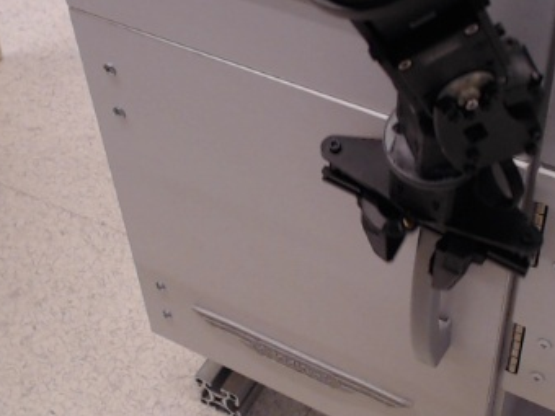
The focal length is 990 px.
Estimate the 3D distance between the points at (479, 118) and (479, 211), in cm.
9.6
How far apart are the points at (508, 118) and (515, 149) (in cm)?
2.6
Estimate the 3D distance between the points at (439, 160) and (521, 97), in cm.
3.8
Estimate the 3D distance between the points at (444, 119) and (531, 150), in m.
0.06
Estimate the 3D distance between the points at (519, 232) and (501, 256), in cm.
2.0
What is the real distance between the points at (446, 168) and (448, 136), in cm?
4.3
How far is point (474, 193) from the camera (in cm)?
42.2
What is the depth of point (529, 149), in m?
0.36
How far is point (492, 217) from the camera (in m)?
0.42
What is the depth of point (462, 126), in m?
0.33
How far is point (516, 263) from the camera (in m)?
0.43
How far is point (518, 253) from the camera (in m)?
0.42
